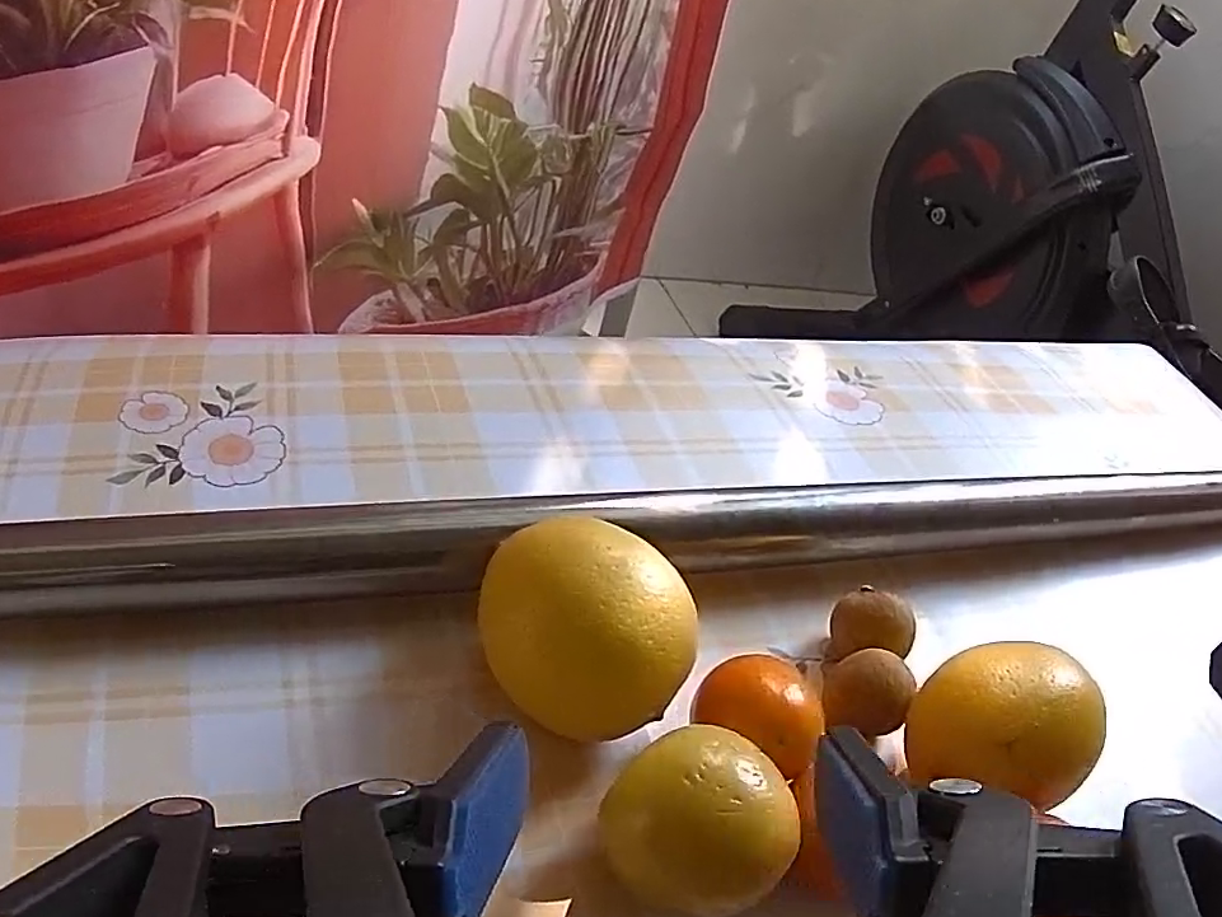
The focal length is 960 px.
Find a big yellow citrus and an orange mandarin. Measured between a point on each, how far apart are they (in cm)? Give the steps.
Big yellow citrus: at (584, 626), depth ≈ 23.1 cm
Orange mandarin: at (761, 714), depth ≈ 24.3 cm
Difference in the image plane ≈ 5.1 cm
Depth difference = 24.3 − 23.1 = 1.2 cm
Total distance = √(difference in the image plane² + depth difference²) = √(5.1² + 1.2²) = 5.2 cm
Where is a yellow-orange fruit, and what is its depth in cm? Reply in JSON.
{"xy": [1007, 720], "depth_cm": 24.2}
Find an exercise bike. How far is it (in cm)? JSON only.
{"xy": [1103, 168], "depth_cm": 102.7}
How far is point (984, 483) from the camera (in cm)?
35.9
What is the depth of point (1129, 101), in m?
0.999
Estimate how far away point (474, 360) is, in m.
0.393
